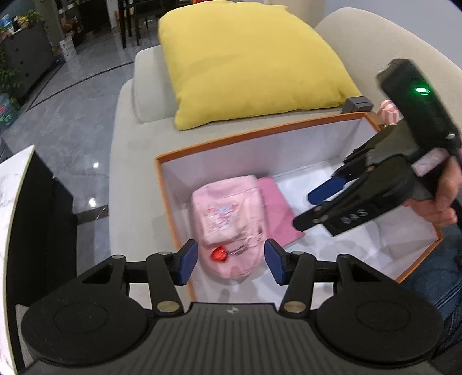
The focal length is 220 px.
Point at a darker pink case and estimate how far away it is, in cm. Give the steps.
Pixel: (277, 210)
Endpoints: (257, 179), (289, 243)
Size in pixels = √((289 − 257)² + (243 − 179)²) = 72 px
Real size ≈ 9.6 cm
Distance from the camera = focal length × real size ÷ size in pixels = 220 × 9.6 ÷ 72 = 29.3 cm
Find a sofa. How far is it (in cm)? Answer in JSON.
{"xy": [127, 138], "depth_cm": 42.1}
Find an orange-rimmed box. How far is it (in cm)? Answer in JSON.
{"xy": [292, 135], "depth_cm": 24.6}
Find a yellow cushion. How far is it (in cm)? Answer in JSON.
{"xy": [251, 60], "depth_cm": 34.6}
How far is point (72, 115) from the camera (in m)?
1.160
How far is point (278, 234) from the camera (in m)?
0.258
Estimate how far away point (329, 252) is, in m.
0.259
